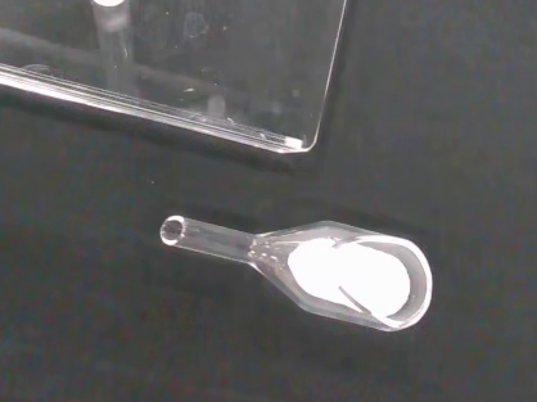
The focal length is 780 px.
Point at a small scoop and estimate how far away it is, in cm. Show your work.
Location: (338, 271)
Edges: (161, 228), (432, 294)
Size in pixels = √((432 - 161)² + (294 - 228)²) = 279 px
Actual size ≈ 10.9 cm
Depth = focal length · actual size / size in pixels = 780 · 10.9 / 279 = 30.5 cm
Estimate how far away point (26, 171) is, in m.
0.31
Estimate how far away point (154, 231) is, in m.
0.31
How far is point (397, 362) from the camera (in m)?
0.31
